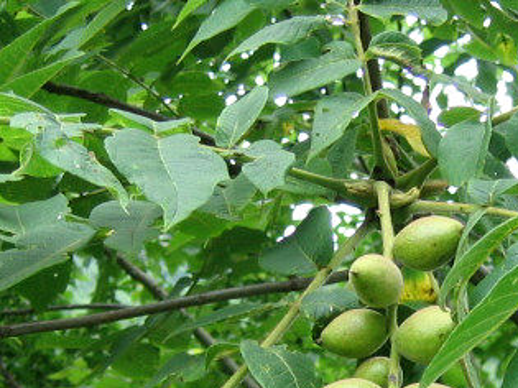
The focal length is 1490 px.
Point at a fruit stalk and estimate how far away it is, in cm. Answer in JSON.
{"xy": [392, 309], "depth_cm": 85.9}
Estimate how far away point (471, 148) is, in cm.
89.1
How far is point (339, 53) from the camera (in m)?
0.937
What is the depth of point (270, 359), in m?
0.824
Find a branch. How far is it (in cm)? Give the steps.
Position in the image: (117, 106)
Edges: (45, 83), (212, 137)
Apparent size = √((212 − 45)² + (137 − 83)²) = 176 px
Actual size ≈ 12.9 cm
Depth = focal length × actual size ÷ apparent size = 1490 × 12.9 ÷ 176 = 109.2 cm
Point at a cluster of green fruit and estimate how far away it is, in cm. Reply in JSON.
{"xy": [407, 341], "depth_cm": 81.7}
